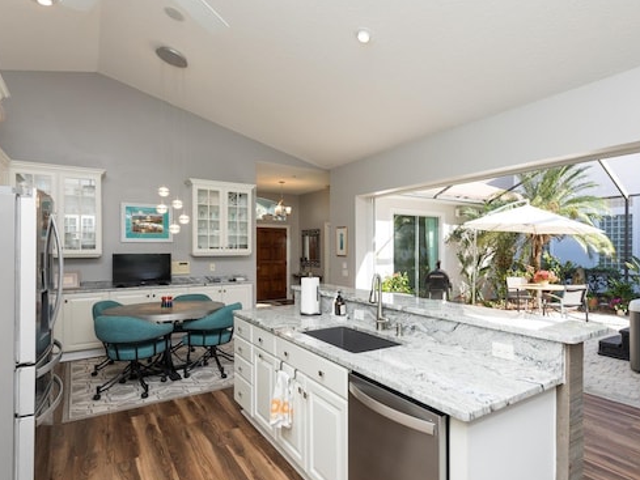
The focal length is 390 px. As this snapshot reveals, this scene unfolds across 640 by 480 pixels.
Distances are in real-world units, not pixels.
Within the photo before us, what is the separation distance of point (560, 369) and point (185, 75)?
5314mm

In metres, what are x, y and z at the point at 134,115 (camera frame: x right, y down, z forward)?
(-2.69, -1.81, 6.15)

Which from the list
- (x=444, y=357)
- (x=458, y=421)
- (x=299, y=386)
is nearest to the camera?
(x=458, y=421)

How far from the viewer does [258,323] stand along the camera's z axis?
2987 millimetres

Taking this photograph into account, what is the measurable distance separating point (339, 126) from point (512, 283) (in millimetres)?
4311

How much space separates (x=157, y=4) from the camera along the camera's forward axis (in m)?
4.01

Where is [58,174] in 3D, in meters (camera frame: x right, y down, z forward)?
(-3.29, -0.82, 5.40)

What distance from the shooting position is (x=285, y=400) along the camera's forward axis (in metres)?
2.41

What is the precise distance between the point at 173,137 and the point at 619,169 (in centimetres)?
810

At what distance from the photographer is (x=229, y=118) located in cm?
627

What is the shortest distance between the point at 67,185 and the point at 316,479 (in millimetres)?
5048

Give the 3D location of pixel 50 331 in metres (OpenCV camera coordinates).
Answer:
(-1.59, 0.55, 2.50)

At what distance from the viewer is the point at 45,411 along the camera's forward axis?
7.51ft

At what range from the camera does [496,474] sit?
142cm

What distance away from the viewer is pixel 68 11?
4325 millimetres

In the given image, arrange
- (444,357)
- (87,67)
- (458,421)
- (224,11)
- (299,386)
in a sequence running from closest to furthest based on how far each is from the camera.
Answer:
(458,421)
(444,357)
(299,386)
(224,11)
(87,67)

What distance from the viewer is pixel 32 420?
211cm

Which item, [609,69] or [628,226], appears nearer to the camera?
[609,69]

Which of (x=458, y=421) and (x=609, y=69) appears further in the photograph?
(x=609, y=69)

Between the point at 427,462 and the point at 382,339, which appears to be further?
the point at 382,339

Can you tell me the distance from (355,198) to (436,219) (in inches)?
99.3

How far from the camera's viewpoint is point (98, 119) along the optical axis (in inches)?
234

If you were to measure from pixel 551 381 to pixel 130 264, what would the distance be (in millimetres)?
5563
